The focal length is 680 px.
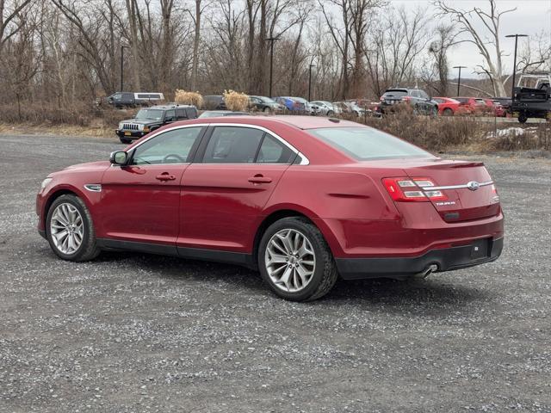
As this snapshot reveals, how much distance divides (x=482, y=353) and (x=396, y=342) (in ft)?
1.82

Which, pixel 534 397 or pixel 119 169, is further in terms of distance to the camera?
pixel 119 169

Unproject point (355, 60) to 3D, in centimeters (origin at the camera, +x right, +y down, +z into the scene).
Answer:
(792, -1451, 6769)

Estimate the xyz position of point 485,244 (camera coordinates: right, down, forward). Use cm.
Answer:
(167, 30, 539)

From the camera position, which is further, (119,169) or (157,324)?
(119,169)

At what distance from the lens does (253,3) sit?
6341 centimetres

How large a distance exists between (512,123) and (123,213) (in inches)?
975

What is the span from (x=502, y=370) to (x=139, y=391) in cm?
211

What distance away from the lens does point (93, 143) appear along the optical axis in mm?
30844

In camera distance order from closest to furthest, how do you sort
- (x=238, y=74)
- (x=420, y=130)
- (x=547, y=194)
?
(x=547, y=194) → (x=420, y=130) → (x=238, y=74)

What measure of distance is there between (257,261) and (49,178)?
110 inches

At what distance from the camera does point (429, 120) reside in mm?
24500

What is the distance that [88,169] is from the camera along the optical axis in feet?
22.7

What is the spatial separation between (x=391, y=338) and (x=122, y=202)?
3.10 m

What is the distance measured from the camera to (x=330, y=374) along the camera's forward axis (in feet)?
12.9

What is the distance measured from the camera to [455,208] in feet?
16.9

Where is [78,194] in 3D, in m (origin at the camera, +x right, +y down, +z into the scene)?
(-1.99, -0.12, 6.89)

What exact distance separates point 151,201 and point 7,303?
1.56 meters

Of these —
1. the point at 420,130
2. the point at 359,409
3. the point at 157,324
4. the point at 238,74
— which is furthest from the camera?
the point at 238,74

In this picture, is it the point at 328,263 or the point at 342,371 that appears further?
the point at 328,263

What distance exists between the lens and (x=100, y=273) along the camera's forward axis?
6.47m

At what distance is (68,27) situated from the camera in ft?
219

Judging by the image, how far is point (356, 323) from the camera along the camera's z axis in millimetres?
4953
